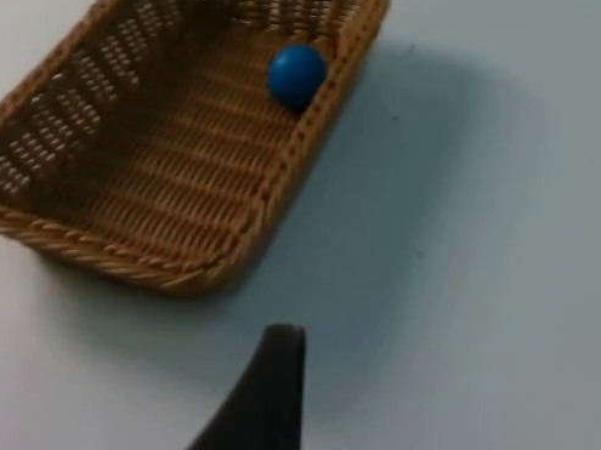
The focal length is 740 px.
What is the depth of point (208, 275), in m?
0.40
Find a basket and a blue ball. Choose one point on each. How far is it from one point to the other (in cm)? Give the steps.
Basket: at (143, 159), depth: about 51.8 cm
Blue ball: at (296, 68), depth: about 52.2 cm
Gap across the image: about 12.5 cm
Depth gap = 52.2 - 51.8 = 0.4 cm
Total distance = sqrt(gap across the image^2 + depth gap^2) = sqrt(12.5^2 + 0.4^2) = 12.5 cm
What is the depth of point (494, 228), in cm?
47.8
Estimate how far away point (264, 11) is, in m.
0.60
